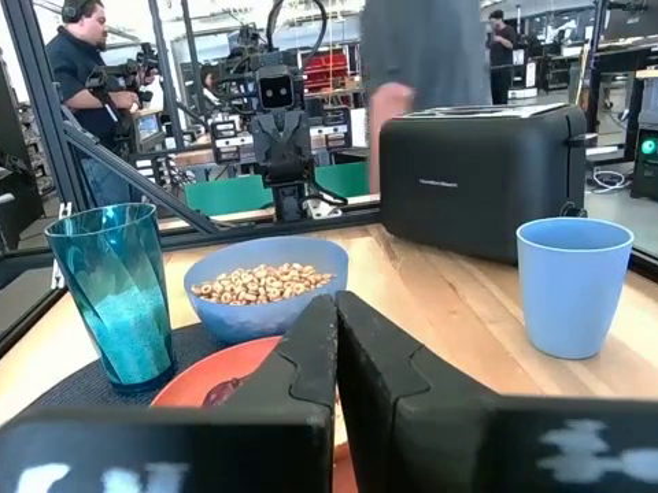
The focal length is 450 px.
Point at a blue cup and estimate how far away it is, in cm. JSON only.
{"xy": [561, 280], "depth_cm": 33.7}
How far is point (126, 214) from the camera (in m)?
0.409
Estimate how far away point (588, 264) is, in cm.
32.3
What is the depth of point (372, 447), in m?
0.071
